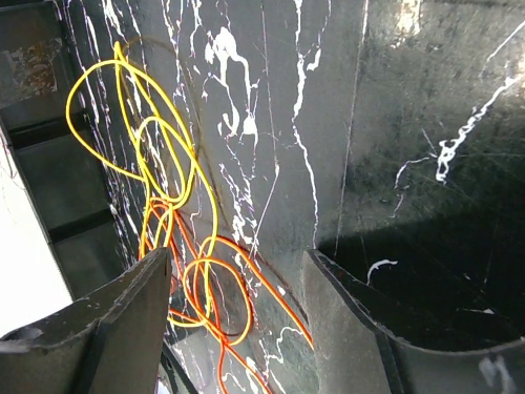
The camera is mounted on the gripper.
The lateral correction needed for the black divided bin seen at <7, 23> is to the left.
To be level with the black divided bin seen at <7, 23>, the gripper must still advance 10 in.
